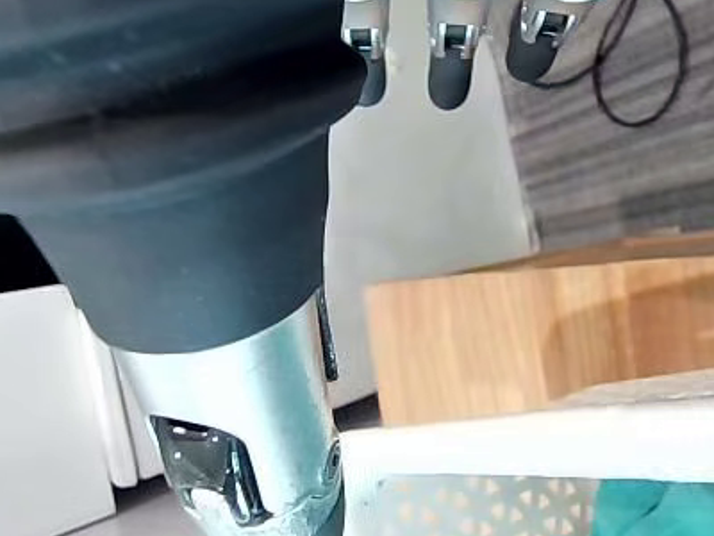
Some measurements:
Operator: From the camera's viewpoint, is the surface at column 415, row 360 closer in than the surface at column 672, row 84? True or false?
Robot: true
Operator: What is the direct line distance between the surface at column 240, row 381 and the surface at column 702, row 117?
Robot: They're about 676 millimeters apart.
Operator: If I'm looking through this camera, how far away is the surface at column 240, row 381?
Robot: About 61 millimeters from the camera.
Operator: Need the closer of the surface at column 106, row 284 and the surface at column 702, row 117 to the camera.
Robot: The nearer one is the surface at column 106, row 284.
